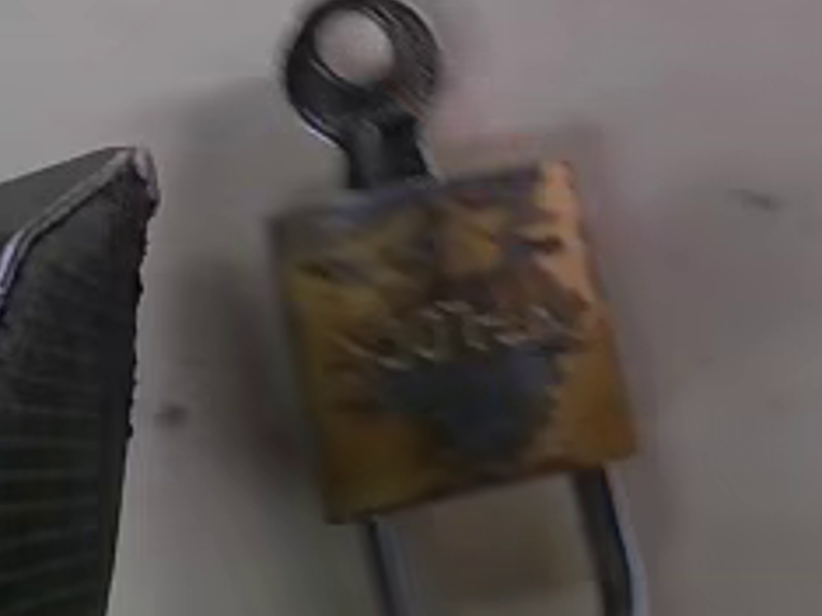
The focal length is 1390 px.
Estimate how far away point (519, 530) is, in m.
0.106
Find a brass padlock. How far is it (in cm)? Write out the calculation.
Location: (445, 306)
Endpoints: (306, 393), (611, 330)
Span in pixels = √((611 - 306)² + (393 - 330)²) = 311 px
Real span ≈ 2.3 cm
Distance from the camera = focal length · real span / span in pixels = 1390 · 2.3 / 311 = 10.3 cm
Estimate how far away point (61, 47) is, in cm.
11.9
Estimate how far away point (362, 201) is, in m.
0.104
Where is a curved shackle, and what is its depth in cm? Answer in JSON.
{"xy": [369, 117], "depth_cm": 11.2}
